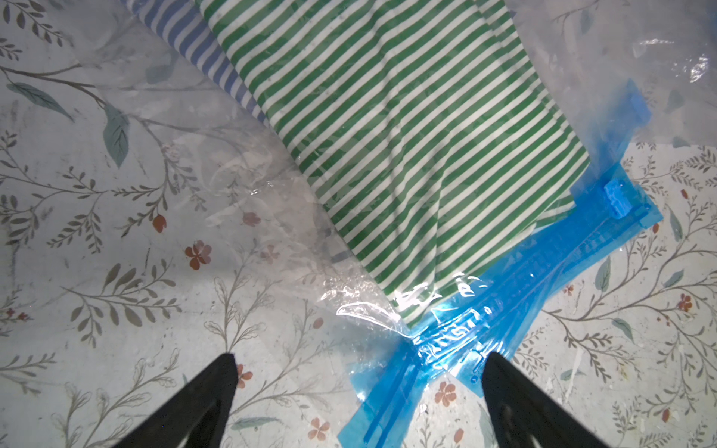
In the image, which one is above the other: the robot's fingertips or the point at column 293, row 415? the robot's fingertips
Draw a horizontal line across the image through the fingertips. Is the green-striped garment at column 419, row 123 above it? yes
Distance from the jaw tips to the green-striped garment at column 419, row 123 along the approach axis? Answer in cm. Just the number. 11.9
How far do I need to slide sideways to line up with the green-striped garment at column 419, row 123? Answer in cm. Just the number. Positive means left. -4.2
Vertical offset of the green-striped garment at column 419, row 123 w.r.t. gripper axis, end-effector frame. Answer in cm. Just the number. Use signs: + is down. -6.7
